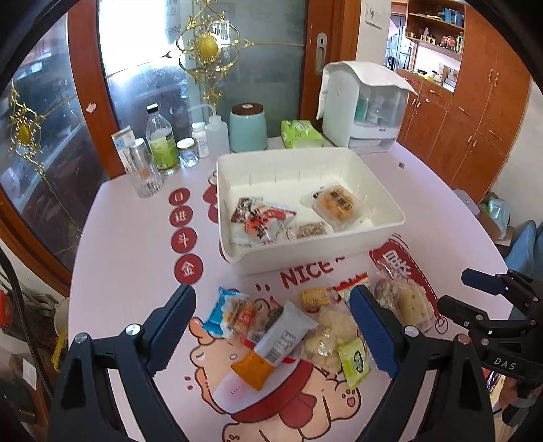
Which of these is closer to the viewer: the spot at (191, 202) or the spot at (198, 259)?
The spot at (198, 259), it seems.
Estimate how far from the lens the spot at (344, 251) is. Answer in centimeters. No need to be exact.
Maybe 34 cm.
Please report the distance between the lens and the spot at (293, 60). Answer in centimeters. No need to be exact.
The depth is 49 cm.
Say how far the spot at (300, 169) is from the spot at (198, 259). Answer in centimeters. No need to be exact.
I'd say 30 cm.
